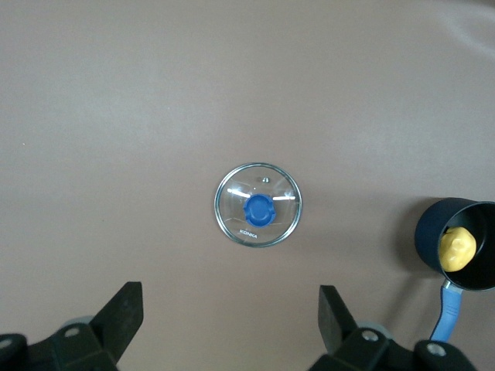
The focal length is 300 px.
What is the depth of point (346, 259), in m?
0.62
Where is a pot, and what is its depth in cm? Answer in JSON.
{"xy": [437, 232], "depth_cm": 55.0}
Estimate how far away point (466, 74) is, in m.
0.59
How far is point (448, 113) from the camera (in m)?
0.60
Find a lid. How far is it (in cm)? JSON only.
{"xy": [257, 205], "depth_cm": 54.0}
